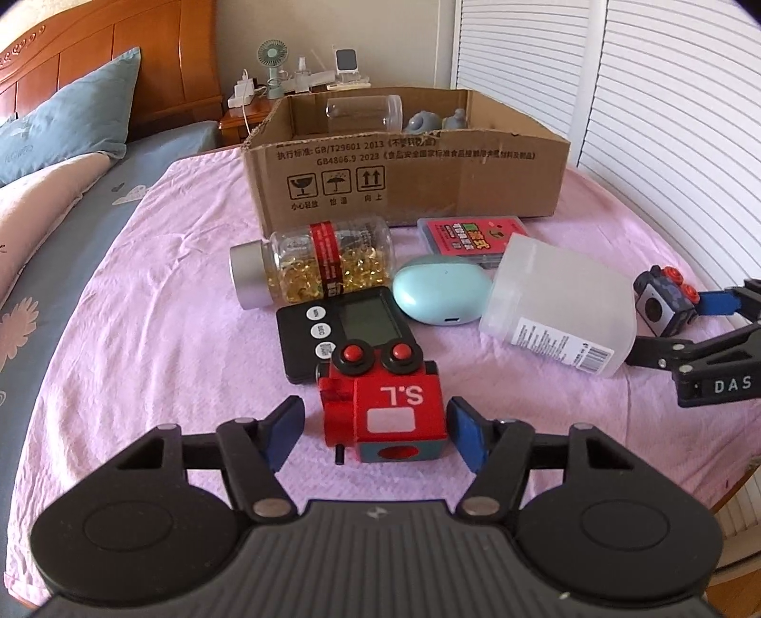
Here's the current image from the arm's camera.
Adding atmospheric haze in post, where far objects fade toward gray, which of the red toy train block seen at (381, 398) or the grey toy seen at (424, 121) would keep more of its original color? The red toy train block
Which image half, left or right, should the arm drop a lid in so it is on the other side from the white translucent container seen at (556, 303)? Left
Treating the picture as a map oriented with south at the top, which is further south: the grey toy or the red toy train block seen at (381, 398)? The grey toy
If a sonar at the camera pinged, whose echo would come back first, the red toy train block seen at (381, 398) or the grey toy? The red toy train block
